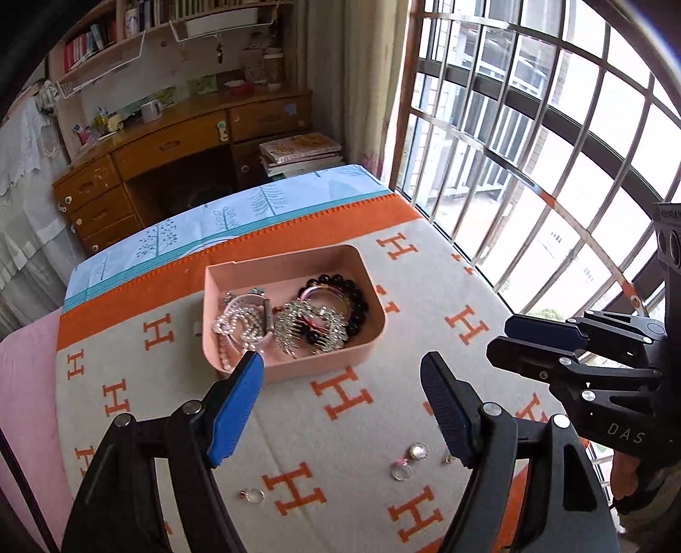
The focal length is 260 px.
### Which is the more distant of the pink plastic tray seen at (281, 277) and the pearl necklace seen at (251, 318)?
The pink plastic tray

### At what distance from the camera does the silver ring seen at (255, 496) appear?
Around 17.5 cm

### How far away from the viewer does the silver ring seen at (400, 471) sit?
Around 19.7 cm

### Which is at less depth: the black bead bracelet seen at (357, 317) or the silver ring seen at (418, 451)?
The silver ring

